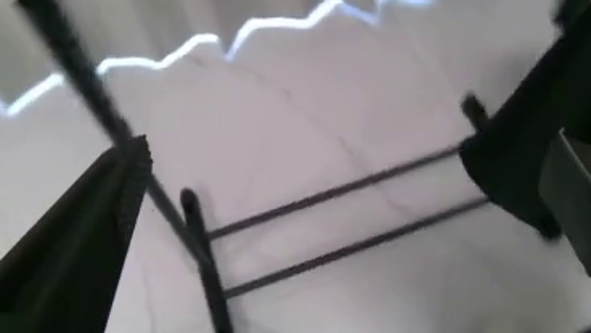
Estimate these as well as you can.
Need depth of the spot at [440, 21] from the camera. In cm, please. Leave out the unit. 141.3
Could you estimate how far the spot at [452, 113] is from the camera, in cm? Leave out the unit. 126.1
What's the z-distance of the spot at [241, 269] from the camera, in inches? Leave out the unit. 42.7
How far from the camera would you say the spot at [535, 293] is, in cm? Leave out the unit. 103.0
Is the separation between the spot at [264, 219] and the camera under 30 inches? no
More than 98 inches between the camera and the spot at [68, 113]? no
